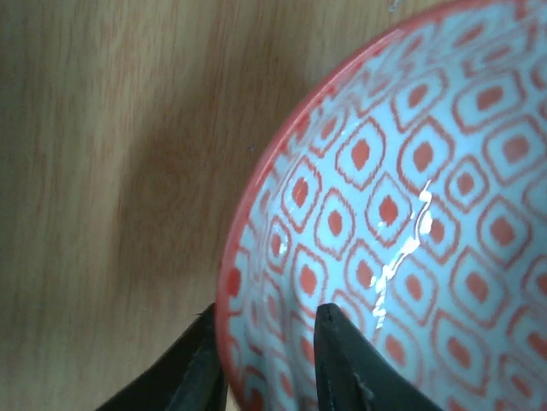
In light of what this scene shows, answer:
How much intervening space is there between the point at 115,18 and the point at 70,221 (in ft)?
0.199

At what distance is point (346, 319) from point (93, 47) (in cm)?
10.0

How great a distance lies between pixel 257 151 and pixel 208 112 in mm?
20

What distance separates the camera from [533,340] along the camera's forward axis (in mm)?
118

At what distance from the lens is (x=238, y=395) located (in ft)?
0.237

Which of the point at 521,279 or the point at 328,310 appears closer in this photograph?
the point at 328,310

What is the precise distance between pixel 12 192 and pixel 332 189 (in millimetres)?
94

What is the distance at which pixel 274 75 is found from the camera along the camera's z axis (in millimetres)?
108

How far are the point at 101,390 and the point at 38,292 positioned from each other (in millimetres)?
41

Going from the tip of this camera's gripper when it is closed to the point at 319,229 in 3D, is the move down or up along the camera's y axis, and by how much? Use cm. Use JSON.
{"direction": "up", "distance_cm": 2.5}

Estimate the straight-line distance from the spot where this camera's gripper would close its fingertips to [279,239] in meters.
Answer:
0.023

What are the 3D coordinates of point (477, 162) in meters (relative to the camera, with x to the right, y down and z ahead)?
(0.070, -0.014, 0.112)

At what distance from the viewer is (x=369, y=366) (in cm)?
5.9

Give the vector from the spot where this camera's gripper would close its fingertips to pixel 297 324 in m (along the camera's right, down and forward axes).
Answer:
(0.007, 0.002, 0.004)

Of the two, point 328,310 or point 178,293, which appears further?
point 178,293

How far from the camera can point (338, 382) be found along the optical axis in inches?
2.78

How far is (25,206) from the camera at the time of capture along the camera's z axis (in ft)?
0.319

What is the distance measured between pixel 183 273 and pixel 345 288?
0.180 feet

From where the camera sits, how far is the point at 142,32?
9.6 cm

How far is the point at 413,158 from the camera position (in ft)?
0.358

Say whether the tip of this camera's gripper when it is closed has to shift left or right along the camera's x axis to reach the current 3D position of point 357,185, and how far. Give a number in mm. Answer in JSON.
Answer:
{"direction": "right", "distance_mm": 27}

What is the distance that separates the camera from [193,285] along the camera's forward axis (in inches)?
4.53

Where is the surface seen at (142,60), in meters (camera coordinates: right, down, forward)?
(-0.038, -0.042, 0.098)

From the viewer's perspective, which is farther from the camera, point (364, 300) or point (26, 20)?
point (364, 300)

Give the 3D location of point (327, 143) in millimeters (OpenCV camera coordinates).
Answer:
(16, -17, 96)
